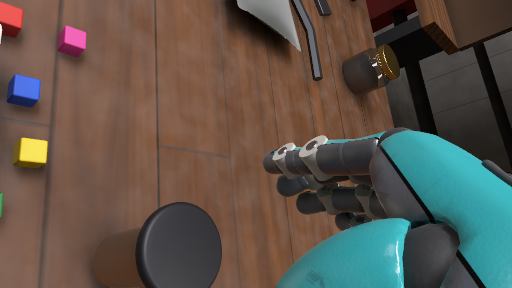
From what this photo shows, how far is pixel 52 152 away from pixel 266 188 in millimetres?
313

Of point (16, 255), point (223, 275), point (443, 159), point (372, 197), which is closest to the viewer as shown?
point (443, 159)

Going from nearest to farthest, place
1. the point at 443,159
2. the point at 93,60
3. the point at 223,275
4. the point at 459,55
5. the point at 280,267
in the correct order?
the point at 443,159 < the point at 93,60 < the point at 223,275 < the point at 280,267 < the point at 459,55

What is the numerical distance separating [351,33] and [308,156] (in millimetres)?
995

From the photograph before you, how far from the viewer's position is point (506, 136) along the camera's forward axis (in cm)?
202.1

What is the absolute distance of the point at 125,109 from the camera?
1.402ft

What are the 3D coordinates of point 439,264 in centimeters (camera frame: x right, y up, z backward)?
(2.6, -1.7, -5.1)

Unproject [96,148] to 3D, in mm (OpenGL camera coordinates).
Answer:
(-172, -5, -389)

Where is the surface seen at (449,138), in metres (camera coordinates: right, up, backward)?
(2.079, 0.059, -3.877)

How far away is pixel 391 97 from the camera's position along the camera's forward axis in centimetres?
364.6

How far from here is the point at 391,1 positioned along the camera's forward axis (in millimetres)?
2566

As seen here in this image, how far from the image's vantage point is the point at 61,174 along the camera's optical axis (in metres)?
0.356

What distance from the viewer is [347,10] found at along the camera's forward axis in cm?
104.5

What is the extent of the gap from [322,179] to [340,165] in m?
0.014

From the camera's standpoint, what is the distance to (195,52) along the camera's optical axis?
0.540 metres

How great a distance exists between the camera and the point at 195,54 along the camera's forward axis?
21.22 inches

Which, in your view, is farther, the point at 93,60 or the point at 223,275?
the point at 223,275

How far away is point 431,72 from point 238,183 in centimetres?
420.6

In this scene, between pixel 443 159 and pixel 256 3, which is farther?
pixel 256 3

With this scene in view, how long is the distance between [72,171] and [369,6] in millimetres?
2746

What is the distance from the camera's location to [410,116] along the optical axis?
3920mm

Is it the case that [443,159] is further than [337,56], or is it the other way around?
[337,56]

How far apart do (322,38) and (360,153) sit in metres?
0.832
